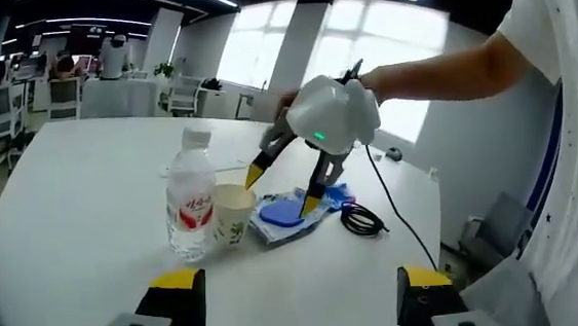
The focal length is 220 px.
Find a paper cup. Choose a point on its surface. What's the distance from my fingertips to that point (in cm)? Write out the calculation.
Where the fingertips would meet: pixel (297, 258), depth ~ 12.4 cm
Paper cup: pixel (228, 206), depth ~ 28.2 cm
Ahead = object depth - fingertip depth = 28.2 - 12.4 = 15.8 cm
Right of the fingertips ~ -9.8 cm
Down from the fingertips ~ -0.9 cm
Distance = sqrt(ahead**2 + right**2 + down**2) = sqrt(15.8**2 + (-9.8)**2 + (-0.9)**2) = 18.6 cm
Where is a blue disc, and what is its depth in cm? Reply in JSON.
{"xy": [282, 213], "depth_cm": 42.1}
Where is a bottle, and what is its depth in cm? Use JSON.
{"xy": [191, 175], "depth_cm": 20.6}
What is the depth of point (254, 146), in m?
0.828
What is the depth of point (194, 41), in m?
4.642
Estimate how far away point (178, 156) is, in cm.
20.7
